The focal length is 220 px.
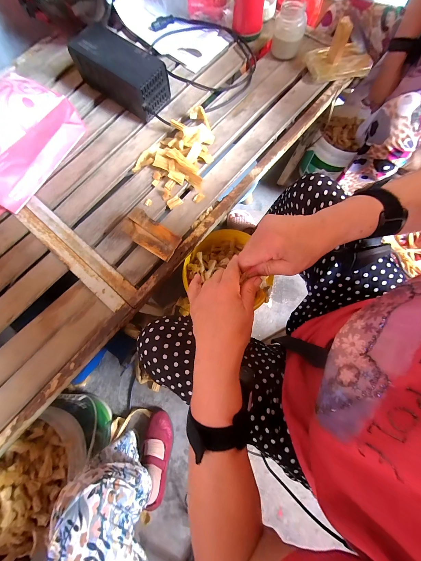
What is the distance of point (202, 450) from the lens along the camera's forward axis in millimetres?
211

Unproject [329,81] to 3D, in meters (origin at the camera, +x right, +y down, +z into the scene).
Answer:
(0.309, -0.520, 0.569)

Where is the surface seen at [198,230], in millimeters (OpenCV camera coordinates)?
(-27, -115, 500)

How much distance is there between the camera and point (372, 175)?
72.7cm

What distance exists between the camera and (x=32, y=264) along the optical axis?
491mm

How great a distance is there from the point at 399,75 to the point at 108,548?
1.32 metres

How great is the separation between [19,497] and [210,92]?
1.00 metres

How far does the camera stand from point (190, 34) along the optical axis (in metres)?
0.61

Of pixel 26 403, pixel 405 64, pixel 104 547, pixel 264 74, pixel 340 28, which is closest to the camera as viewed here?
pixel 104 547

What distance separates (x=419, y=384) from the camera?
0.17m

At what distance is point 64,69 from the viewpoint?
589 millimetres

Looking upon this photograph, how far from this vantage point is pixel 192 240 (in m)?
0.50

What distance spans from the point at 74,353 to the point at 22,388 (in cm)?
10.5

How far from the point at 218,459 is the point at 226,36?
0.94 m

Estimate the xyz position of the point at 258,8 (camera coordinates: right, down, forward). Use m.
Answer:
(0.129, -0.726, 0.583)

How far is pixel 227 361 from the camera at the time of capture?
220mm

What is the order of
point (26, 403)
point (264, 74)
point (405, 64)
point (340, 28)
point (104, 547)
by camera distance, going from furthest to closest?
point (405, 64), point (264, 74), point (340, 28), point (26, 403), point (104, 547)

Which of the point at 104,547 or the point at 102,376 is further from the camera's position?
the point at 102,376

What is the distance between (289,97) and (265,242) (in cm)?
54.2

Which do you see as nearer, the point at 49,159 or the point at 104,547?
the point at 104,547

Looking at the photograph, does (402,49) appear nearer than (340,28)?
No

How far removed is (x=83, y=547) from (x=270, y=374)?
0.36m

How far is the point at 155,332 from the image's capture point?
377 millimetres
